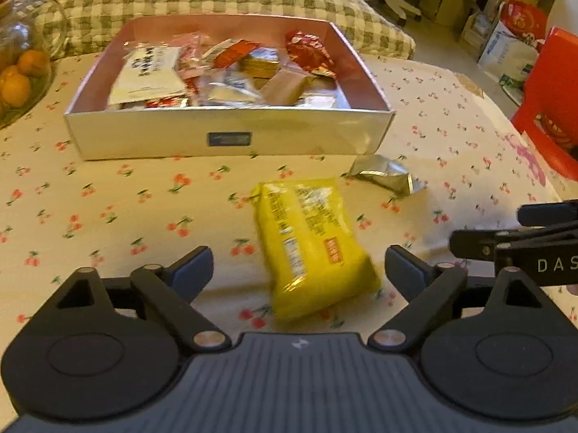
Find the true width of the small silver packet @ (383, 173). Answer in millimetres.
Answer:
21 millimetres
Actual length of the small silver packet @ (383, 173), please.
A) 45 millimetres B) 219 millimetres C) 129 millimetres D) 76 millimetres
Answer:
A
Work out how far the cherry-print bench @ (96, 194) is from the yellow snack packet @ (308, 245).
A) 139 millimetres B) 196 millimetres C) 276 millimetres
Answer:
A
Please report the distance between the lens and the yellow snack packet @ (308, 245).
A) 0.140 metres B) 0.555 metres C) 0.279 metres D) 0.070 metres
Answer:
A
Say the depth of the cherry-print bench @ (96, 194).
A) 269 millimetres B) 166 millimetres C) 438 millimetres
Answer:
B
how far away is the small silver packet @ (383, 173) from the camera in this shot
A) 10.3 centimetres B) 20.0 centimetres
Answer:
B
